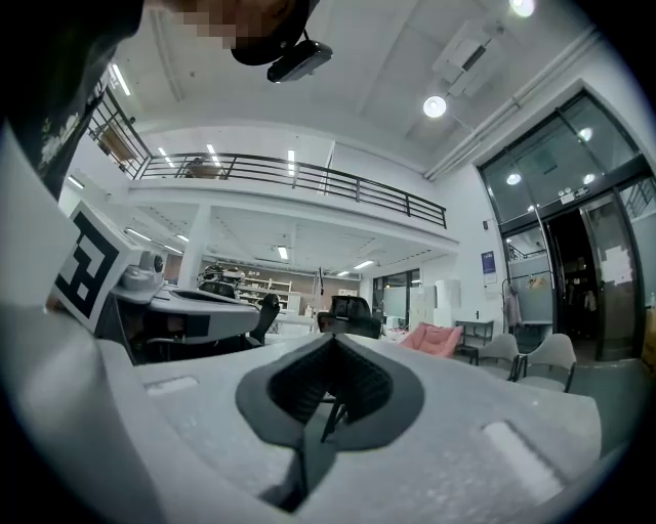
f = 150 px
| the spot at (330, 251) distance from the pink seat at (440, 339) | 3.84 m |
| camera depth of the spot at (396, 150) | 3.68 m |
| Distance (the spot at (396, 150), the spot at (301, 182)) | 2.95 m |
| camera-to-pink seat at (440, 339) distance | 1.51 m |
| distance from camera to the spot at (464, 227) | 3.11 m |
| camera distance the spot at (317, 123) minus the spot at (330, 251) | -1.68 m |
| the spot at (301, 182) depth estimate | 2.94 m |
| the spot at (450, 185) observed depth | 3.53 m |
